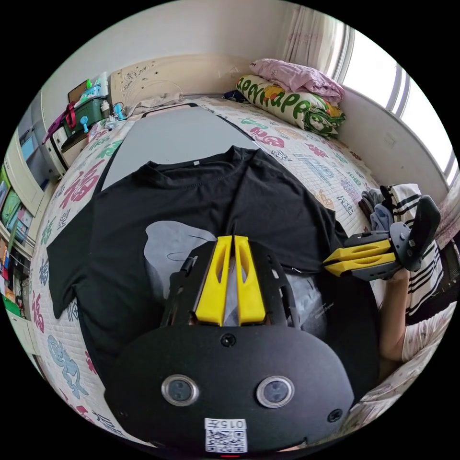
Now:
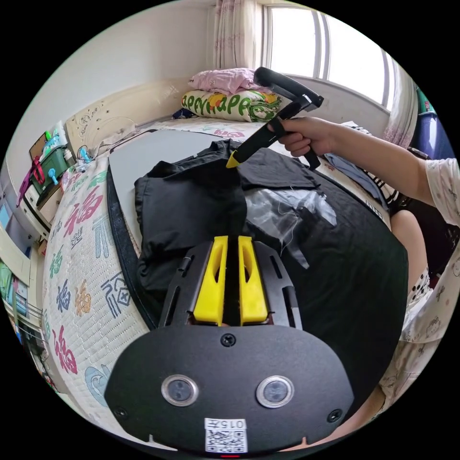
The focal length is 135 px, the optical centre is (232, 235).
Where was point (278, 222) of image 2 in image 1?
hidden
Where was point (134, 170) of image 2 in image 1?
[132, 158]
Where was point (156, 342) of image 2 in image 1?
on the gripper
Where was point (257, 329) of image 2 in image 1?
on the gripper
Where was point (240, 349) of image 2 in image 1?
on the gripper
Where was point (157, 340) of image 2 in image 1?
on the gripper
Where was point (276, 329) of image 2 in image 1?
on the gripper
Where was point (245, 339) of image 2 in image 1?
on the gripper
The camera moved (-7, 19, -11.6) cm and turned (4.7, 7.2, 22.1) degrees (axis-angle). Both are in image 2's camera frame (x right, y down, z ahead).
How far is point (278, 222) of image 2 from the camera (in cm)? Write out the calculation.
In image 1: hidden, so can't triangulate
Depth by eye ≈ 27.4 cm
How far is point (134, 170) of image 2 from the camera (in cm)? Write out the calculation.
In image 1: (132, 158)
Lens distortion: too large to triangulate
Depth by eye ≈ 44.8 cm
